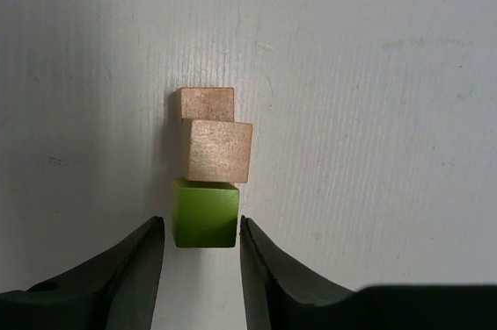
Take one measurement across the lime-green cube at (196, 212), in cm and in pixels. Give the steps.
True size ≈ 2.8 cm
Edges: (172, 212), (237, 214)
Size in the image = √((237 − 172)² + (214 − 212)²) = 65 px
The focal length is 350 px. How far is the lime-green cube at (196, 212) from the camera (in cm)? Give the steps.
Distance from the camera = focal length × true size ÷ size in the image = 350 × 2.8 ÷ 65 = 15.1 cm
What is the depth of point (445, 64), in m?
0.207
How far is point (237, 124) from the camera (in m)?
0.135
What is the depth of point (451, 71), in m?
0.209
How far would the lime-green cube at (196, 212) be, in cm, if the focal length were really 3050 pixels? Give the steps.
Distance from the camera = focal length × true size ÷ size in the image = 3050 × 2.8 ÷ 65 = 131.4 cm
